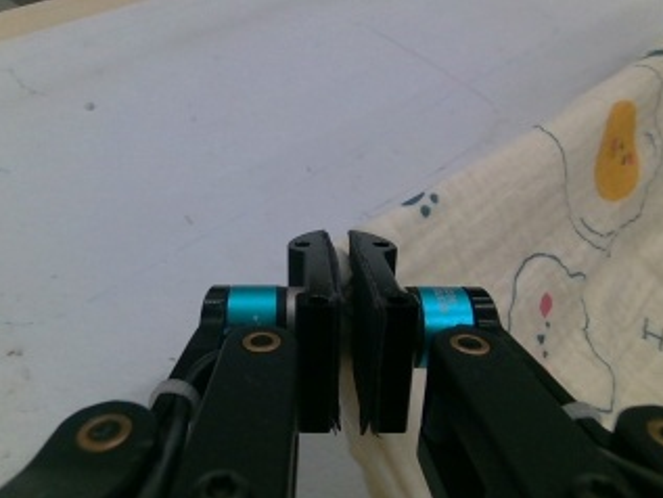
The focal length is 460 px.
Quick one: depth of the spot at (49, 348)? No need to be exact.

16 cm

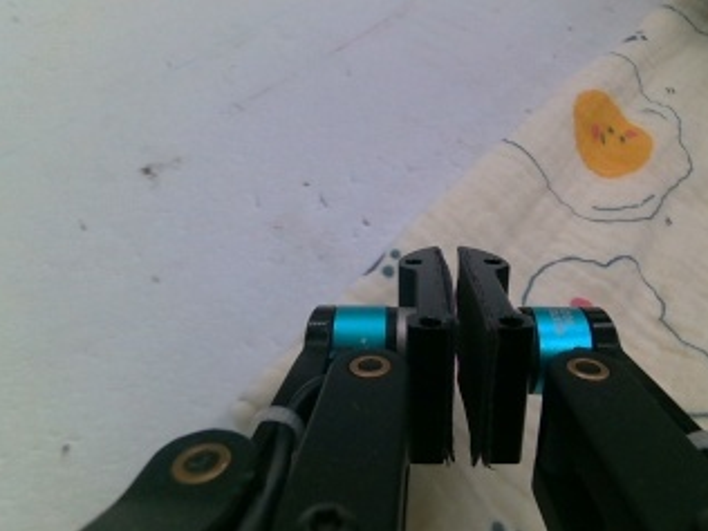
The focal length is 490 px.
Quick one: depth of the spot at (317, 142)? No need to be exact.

18 cm

